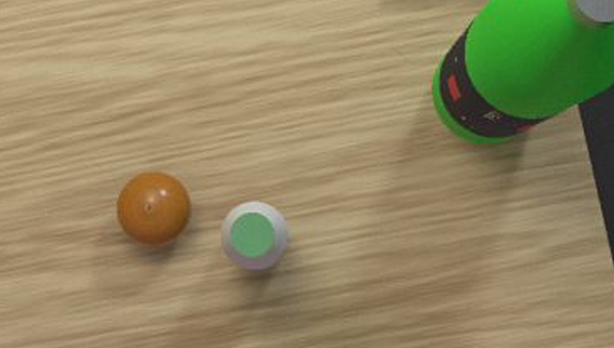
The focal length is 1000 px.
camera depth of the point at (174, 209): 77.1 centimetres
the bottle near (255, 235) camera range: 67.5 centimetres
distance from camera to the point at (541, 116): 66.6 centimetres
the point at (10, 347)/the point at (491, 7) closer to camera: the point at (491, 7)
